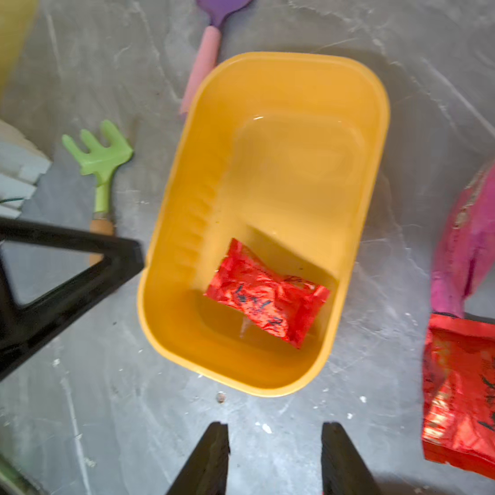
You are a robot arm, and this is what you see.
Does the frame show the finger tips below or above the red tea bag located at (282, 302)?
below

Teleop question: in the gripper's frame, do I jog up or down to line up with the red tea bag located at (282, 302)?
down

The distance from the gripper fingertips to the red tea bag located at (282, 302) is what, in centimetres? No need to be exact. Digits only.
15

